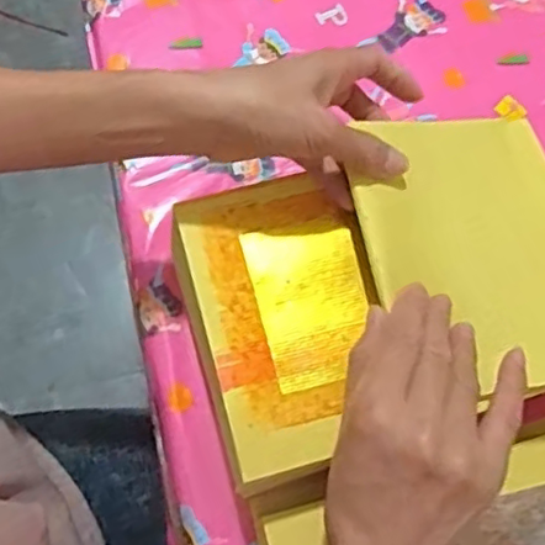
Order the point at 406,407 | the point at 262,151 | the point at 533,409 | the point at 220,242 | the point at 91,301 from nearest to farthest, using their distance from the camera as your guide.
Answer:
the point at 406,407 < the point at 262,151 < the point at 220,242 < the point at 533,409 < the point at 91,301

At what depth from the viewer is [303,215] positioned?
16.89 inches

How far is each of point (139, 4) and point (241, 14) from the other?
80mm

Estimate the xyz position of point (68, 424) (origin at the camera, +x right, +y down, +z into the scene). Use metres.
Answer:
(-0.178, 0.129, 0.653)

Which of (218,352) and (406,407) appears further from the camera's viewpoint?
(218,352)

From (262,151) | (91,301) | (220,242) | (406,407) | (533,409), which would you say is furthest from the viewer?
(91,301)

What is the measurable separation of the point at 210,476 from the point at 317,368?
4.51 inches

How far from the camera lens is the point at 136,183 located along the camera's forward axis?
0.510 meters

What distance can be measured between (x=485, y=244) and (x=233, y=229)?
143mm

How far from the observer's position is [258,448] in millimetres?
392

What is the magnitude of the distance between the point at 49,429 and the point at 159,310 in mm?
213

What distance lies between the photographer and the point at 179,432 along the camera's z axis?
0.480 meters

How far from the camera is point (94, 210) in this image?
50.27 inches

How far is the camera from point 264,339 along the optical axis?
1.333ft

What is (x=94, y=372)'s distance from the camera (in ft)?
4.016

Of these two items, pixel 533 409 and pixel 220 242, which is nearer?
pixel 220 242

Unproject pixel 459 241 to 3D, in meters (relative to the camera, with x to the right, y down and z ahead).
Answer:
(0.104, -0.019, 0.421)

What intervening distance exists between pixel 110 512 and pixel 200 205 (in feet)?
1.012

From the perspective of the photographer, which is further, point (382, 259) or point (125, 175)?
point (125, 175)

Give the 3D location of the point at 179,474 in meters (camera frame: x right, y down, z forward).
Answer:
(-0.058, 0.122, 0.474)

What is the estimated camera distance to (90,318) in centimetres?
124.5

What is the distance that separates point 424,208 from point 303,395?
0.402 feet

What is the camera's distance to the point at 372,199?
0.405m
